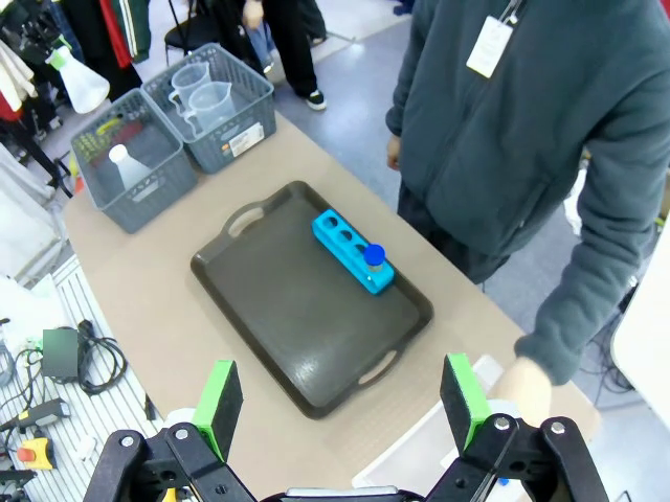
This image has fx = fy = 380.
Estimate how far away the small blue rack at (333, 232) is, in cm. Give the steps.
Actual span ≈ 17.6 cm
Edge pixels: (318, 216), (387, 285)
Span in the image = √((387 - 318)² + (285 - 216)²) = 98 px
Distance from the camera = focal length × actual span / span in the image = 380 × 17.6 / 98 = 68.2 cm
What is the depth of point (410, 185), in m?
0.753
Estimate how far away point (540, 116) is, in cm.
43.1
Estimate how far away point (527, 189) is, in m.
0.531
